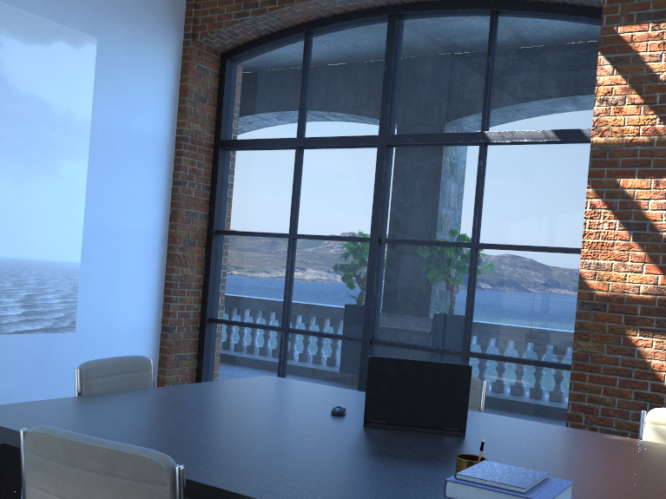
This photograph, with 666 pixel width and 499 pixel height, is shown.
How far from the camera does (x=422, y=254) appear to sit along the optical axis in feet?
20.2

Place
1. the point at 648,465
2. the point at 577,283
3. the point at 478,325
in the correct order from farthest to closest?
the point at 478,325 → the point at 577,283 → the point at 648,465

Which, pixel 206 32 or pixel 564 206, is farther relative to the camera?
pixel 206 32

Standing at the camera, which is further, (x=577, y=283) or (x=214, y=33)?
(x=214, y=33)

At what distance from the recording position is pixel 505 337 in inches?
225

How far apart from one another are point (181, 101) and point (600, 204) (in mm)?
3856

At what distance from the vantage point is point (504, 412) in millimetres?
5680

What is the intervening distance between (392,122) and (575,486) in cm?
448

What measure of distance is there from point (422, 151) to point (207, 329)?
2644 mm

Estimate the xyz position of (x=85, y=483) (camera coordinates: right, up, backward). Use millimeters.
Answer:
(-625, -591, -1921)

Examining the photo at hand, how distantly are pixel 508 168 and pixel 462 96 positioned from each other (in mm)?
705

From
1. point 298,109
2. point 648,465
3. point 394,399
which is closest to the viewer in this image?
point 648,465

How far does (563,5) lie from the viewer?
5587 mm

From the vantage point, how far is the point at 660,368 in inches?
184

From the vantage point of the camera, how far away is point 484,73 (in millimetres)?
5969

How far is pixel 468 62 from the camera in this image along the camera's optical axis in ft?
19.9

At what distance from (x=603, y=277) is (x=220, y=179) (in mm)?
3759

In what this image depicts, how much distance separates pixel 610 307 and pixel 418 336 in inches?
66.5

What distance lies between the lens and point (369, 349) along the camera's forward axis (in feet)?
20.6

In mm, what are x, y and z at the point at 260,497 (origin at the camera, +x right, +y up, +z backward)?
(-184, -625, -1908)

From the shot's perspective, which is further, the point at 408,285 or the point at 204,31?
the point at 204,31

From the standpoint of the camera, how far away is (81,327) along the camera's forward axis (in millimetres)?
6227

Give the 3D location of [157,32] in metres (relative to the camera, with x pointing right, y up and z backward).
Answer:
(-1.52, 1.87, -6.79)
